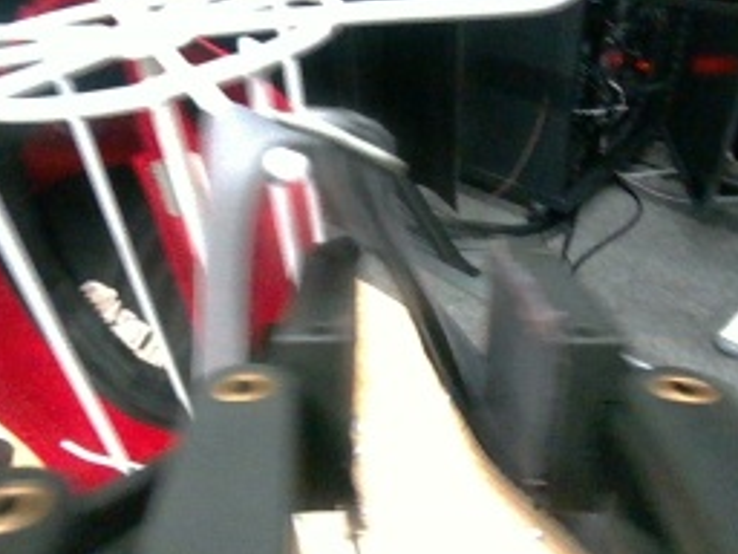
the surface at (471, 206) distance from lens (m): 1.90
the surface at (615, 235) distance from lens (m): 1.76
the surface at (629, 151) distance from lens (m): 1.96
